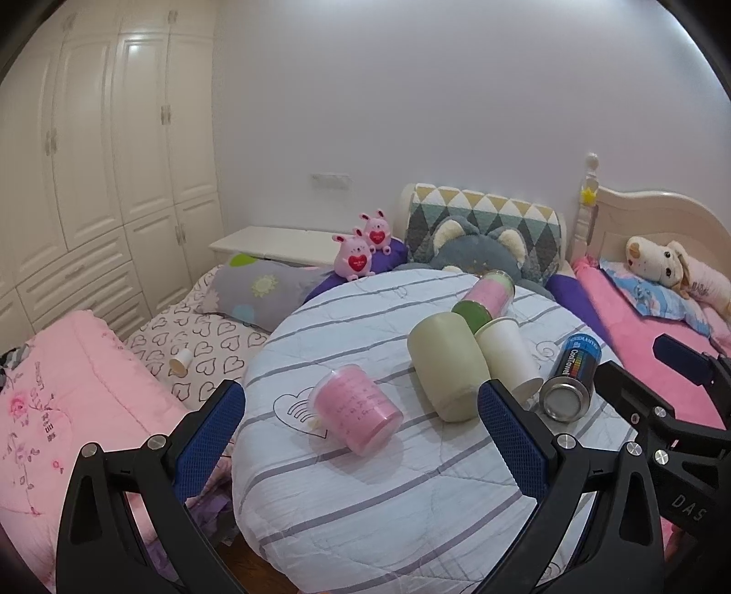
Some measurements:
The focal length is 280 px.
Give the 3D distance separating point x=161, y=145 and the pink-and-green canister @ x=487, y=299. Answer in a sentence. -> From point x=161, y=145 to the pink-and-green canister @ x=487, y=299 it is 183.5 cm.
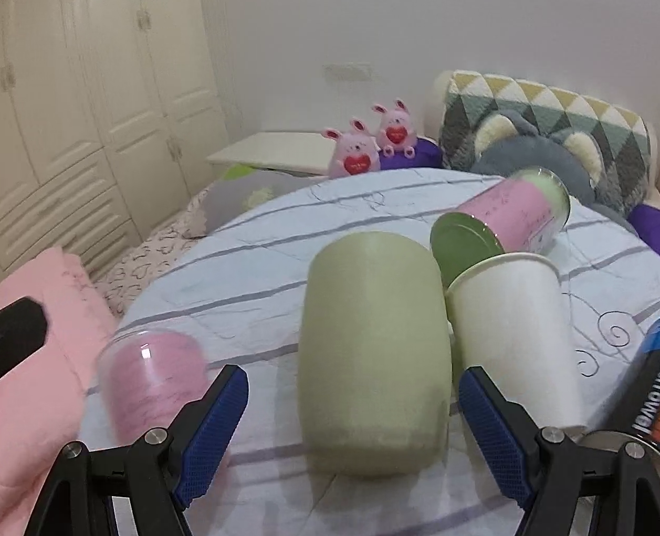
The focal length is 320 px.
Give the 3D distance separating point x=571, y=182 and the round striped cloth @ x=253, y=283. Answer in a sentence. -> From point x=571, y=182 to the round striped cloth @ x=253, y=283 it is 74.7 cm.
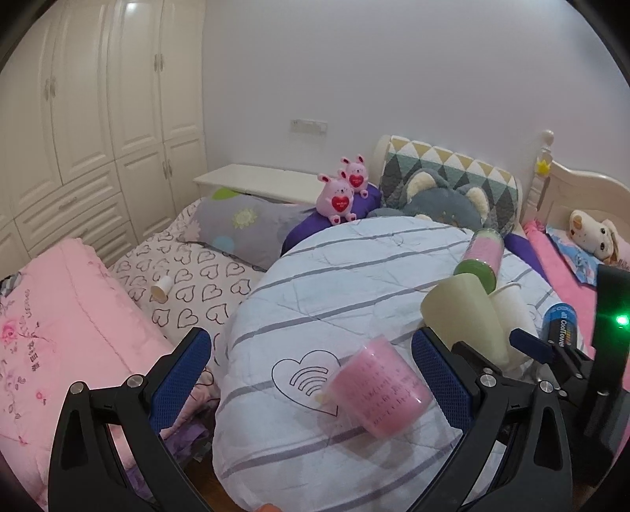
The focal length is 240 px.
Give the 3D distance separating the small paper cup @ x=161, y=290 and point x=396, y=186. Answer in a sentence. -> From the small paper cup @ x=161, y=290 to point x=396, y=186 it is 103.1 cm.
